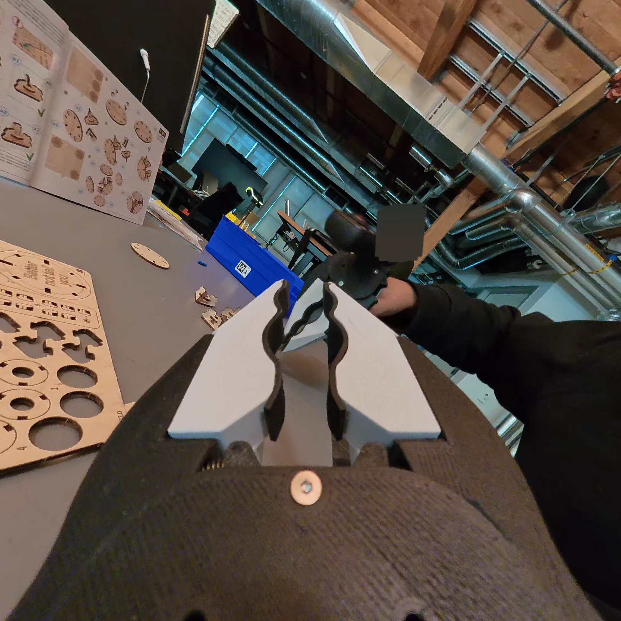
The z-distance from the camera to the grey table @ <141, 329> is 0.220m.
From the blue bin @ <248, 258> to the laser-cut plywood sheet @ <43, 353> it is 0.539m.
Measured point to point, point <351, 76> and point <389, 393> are 3.443m apart.
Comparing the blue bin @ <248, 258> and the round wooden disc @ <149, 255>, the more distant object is the blue bin.
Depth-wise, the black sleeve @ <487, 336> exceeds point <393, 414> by 0.328m.
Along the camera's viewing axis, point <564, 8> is 1.873m out.
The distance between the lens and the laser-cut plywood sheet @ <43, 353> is 0.142m.
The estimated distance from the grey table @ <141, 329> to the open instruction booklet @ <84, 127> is 0.292m.
